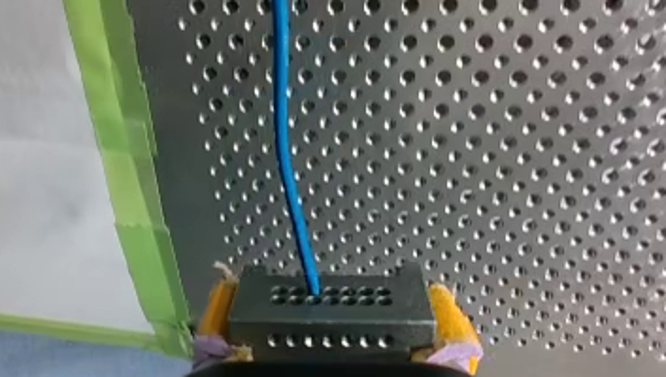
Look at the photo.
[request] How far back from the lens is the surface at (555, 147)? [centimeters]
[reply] 33.6 cm
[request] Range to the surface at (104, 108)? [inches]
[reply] 14.8 in
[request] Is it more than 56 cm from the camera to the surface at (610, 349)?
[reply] no
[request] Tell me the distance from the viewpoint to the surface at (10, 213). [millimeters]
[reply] 456 mm
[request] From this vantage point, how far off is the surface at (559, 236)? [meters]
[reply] 0.369 m
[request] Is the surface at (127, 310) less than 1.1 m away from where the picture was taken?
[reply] yes
